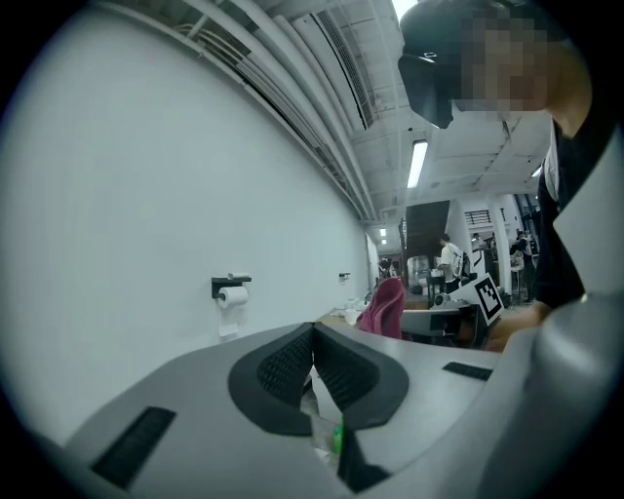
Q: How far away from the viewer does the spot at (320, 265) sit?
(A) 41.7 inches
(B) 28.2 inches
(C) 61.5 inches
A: C
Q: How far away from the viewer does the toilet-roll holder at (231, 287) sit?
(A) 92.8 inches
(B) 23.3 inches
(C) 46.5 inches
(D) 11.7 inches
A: B
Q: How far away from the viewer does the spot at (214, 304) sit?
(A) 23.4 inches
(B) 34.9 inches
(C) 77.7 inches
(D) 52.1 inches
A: A
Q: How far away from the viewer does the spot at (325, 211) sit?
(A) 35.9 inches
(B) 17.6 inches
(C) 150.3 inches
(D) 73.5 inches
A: D
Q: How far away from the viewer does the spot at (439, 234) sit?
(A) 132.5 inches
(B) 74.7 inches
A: A
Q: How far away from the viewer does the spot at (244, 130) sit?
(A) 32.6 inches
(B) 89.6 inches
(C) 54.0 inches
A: A
